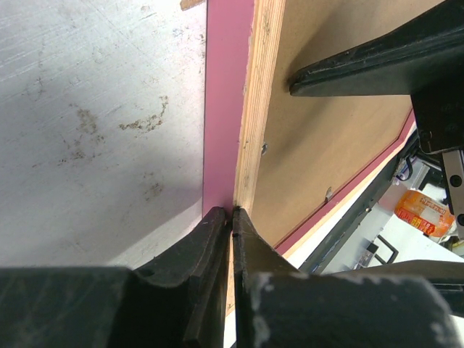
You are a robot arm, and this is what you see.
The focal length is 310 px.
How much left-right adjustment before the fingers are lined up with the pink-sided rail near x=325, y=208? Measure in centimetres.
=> Maybe 8 cm right.
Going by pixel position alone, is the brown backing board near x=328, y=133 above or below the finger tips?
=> In the picture, the brown backing board near x=328, y=133 is above the finger tips.
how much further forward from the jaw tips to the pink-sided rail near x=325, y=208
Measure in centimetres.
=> Still 8 cm.
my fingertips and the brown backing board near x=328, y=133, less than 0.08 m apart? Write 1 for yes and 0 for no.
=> 0
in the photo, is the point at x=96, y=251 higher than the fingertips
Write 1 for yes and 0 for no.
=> 0.
